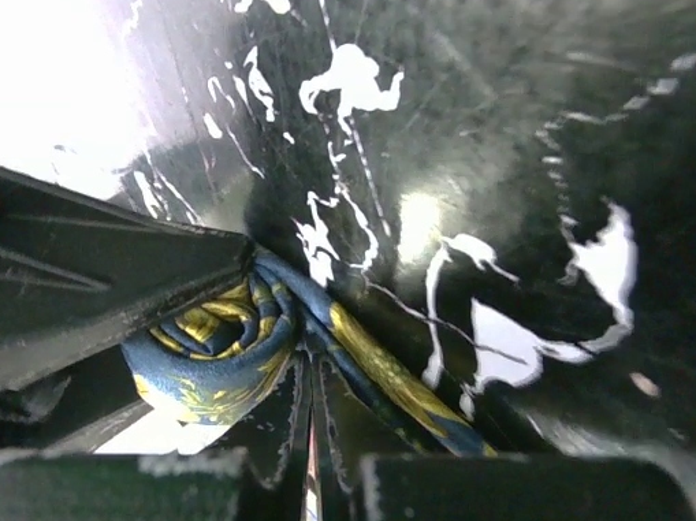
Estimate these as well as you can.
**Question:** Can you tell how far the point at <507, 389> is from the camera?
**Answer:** 9.6 centimeters

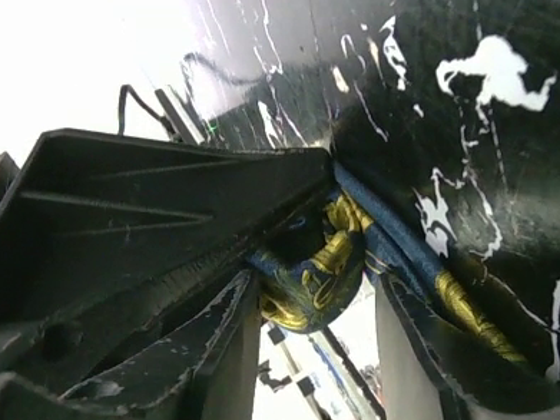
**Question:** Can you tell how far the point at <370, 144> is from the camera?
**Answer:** 12.5 centimeters

